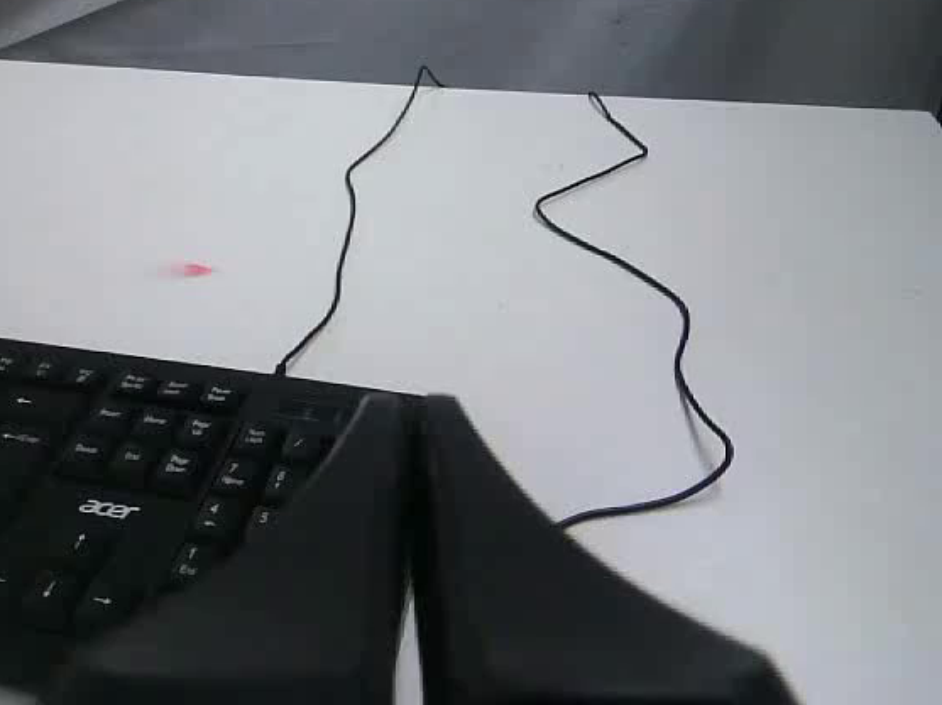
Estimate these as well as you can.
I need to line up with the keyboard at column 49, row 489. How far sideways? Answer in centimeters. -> 12.5 cm to the left
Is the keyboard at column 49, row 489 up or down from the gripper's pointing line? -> down
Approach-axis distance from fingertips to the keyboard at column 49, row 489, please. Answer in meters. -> 0.155 m
